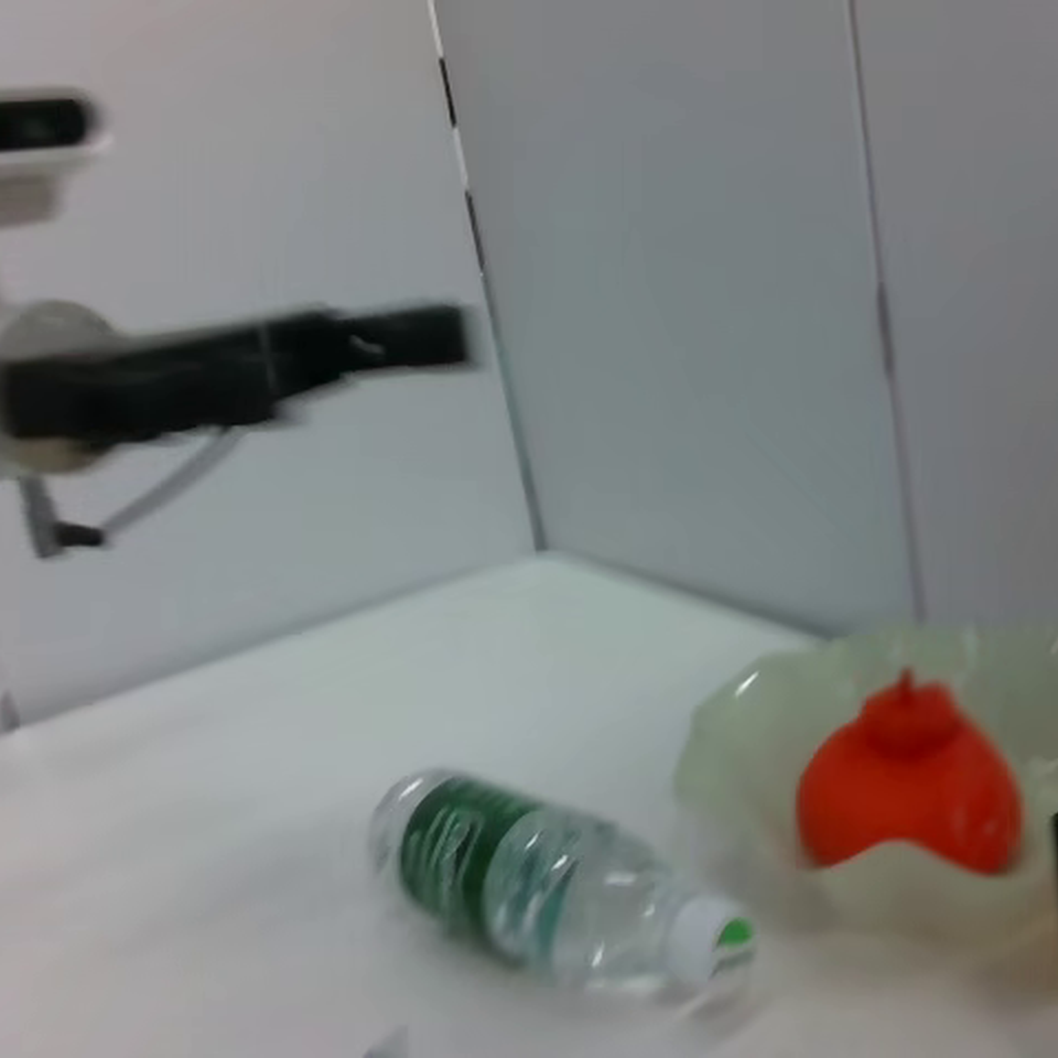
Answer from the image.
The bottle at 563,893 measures 6.0 centimeters across.
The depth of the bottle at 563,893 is 49.1 centimeters.
